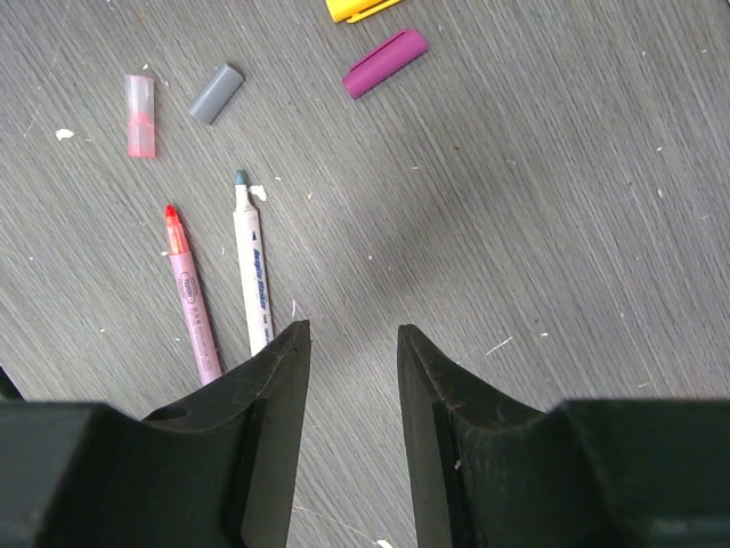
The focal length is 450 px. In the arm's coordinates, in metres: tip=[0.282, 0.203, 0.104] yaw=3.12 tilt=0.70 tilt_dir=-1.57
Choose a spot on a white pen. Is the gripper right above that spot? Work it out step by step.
White pen: pixel (246, 225)
Spot straight below the gripper: (359, 283)
Offset right in the picture ≈ -0.057 m
Offset up in the picture ≈ 0.032 m
Picture right, in the arm's axes = (cos(yaw), sin(yaw)) = (cos(3.12), sin(3.12)) = (-1.000, 0.022)
Picture up, in the arm's axes = (-sin(yaw), cos(yaw)) = (-0.022, -1.000)
Move = offset right * picture right + offset up * picture up = -0.057 * (-1.000, 0.022) + 0.032 * (-0.022, -1.000) = (0.056, -0.033) m
Goal = tip + move = (0.282, 0.203) + (0.056, -0.033) = (0.338, 0.170) m
Distance to move = sqrt(0.056^2 + (-0.033)^2) = 0.065 m
Lined up (within 0.02 m)? 0.065 >= 0.02, so no
